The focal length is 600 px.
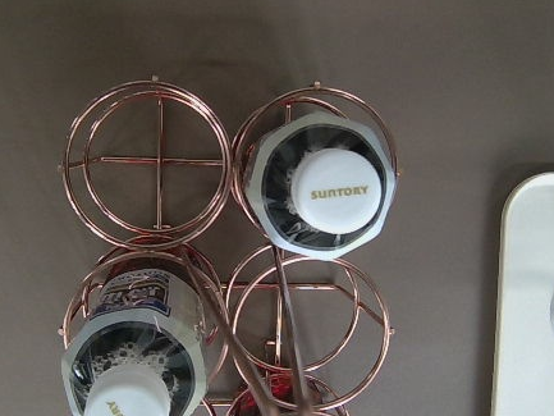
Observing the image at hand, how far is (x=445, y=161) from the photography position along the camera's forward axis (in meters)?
0.441

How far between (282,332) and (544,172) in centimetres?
22.6

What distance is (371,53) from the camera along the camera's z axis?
0.425 m

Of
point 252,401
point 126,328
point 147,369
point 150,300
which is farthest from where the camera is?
point 252,401

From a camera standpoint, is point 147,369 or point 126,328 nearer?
point 147,369

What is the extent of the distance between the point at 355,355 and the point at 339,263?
72 millimetres

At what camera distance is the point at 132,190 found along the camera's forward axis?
1.348ft

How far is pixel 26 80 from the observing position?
1.292 feet

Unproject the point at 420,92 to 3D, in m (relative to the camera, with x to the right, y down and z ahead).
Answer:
(0.102, -0.082, 0.433)

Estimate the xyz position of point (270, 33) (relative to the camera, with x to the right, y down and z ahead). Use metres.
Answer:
(-0.005, -0.120, 0.414)

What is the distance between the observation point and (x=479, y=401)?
46.3 centimetres

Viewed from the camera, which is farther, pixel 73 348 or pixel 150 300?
pixel 150 300

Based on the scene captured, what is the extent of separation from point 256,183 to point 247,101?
17.4 centimetres

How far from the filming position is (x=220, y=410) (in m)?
0.434

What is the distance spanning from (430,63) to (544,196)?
13.0cm

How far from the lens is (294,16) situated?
16.33 inches

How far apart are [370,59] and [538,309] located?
0.226 m

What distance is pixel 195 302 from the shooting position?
33.1 centimetres

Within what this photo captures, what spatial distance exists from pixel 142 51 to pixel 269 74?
8.8cm

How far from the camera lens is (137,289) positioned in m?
0.299

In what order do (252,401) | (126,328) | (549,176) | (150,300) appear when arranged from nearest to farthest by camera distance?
(126,328) → (150,300) → (252,401) → (549,176)

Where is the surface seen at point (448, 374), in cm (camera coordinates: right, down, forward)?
(12.9, 12.6, 45.8)
